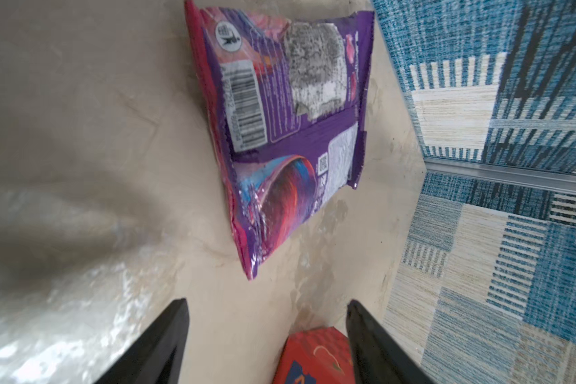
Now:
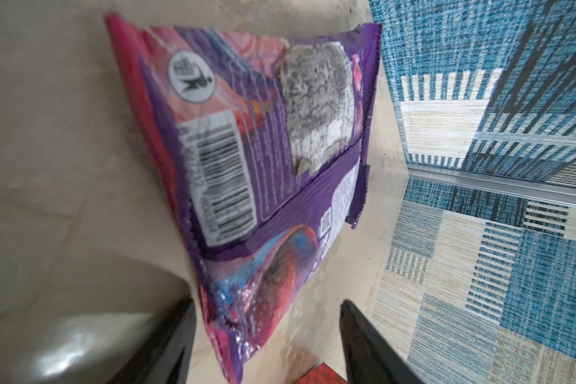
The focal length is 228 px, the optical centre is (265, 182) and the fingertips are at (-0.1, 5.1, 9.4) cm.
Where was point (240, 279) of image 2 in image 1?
[255, 182]
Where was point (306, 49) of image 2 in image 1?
[304, 26]
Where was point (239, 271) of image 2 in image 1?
[255, 174]
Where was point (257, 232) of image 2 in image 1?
[267, 149]
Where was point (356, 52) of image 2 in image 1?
[350, 32]
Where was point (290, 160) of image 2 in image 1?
[291, 102]
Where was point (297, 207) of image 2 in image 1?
[298, 141]
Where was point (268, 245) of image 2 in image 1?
[276, 161]
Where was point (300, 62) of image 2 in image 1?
[299, 34]
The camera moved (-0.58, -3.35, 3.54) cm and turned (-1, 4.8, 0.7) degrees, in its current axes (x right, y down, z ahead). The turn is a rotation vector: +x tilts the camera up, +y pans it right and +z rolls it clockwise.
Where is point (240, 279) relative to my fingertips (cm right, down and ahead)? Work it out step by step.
In image 1: (255, 182)
Lens distortion: small
Without the rotation = (255, 182) rotated by (1, -4.8, -0.7) degrees = (236, 178)
Shift in y = 178 - 279 = -101 px
Pixels from centre = 178 - 182 = -4 px
Depth = (focal length · move down - pixels from centre · move ahead) / shift = (228 · (-3.35) - (-4) · 3.54) / (-101) = (-763.8 - (-14.16)) / (-101) = -749.64 / (-101) = 7.4 cm
Right of the camera ≈ -0.8 cm
Down from the camera ≈ 3.0 cm
From the fingertips = (right, down, depth) - fingertips = (-0.8, 3.0, 7.4) - (-0.1, 5.1, 9.4) = (-0.7, -2.1, -2.0) cm
Between the fingers? no
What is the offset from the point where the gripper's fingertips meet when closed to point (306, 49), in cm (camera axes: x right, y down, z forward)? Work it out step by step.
In image 1: (304, 26)
Lens distortion: small, but non-square pixels can throw off triangulation
Depth by eye ≈ 8.6 cm
Right of the camera ≈ 1.6 cm
Down from the camera ≈ -4.7 cm
From the fingertips = (right, down, depth) - fingertips = (1.6, -4.7, 8.6) - (-0.1, 5.1, 9.4) = (1.7, -9.8, -0.8) cm
Between the fingers? no
